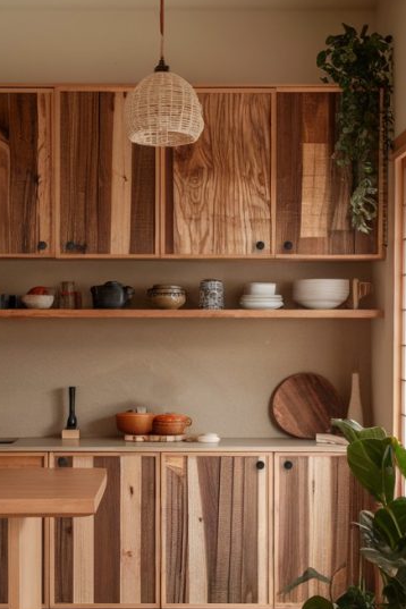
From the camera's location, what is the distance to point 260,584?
4757 millimetres

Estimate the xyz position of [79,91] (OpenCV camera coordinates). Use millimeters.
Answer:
(-615, -1061, 4972)

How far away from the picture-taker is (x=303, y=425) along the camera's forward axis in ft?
17.3

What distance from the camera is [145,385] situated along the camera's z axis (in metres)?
5.34

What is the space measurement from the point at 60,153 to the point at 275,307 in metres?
1.33

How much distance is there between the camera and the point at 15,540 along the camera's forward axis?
3267mm

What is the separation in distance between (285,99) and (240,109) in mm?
226

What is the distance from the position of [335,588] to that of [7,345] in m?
2.13

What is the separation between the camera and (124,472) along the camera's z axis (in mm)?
4764

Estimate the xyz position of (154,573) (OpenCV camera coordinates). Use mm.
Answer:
(-233, 1302, 4745)

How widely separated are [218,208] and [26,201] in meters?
0.96

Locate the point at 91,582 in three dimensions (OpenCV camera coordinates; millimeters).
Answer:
(-541, 1348, 4737)

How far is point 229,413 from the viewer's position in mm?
5342

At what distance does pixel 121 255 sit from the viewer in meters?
4.97

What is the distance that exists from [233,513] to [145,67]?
2.40 metres

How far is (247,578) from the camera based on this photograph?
15.6 feet

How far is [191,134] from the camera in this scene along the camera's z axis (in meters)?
4.07

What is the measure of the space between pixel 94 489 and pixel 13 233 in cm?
194
